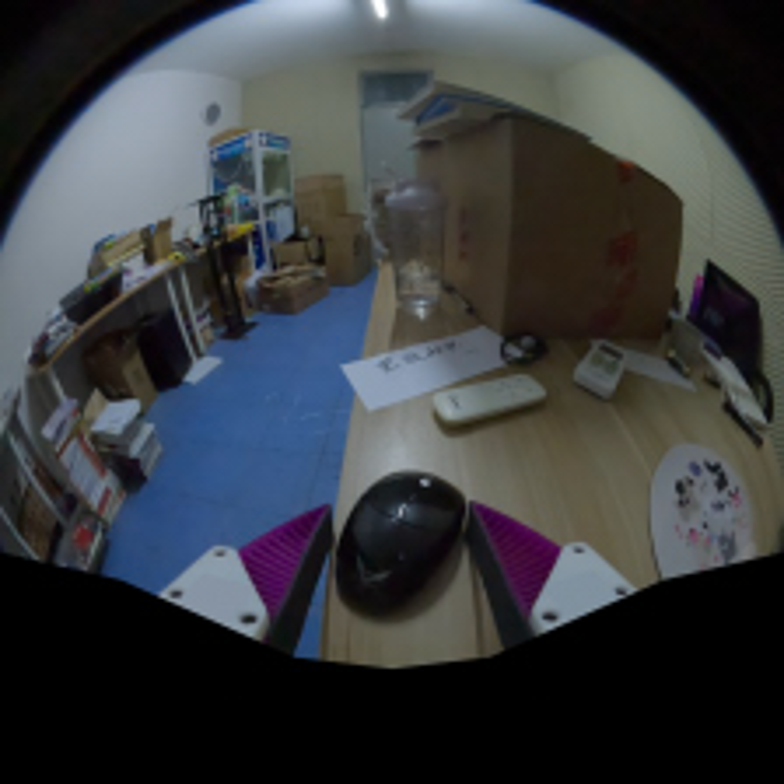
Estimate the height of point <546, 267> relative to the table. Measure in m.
Its height is 0.108 metres.
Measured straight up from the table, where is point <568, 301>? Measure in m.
It's 0.061 metres up.
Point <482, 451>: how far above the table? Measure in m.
Its height is 0.000 metres.
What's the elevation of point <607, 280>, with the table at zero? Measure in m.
Its height is 0.103 metres.
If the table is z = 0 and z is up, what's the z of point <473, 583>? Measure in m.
It's 0.000 metres up.
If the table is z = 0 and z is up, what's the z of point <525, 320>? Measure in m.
Its height is 0.030 metres.
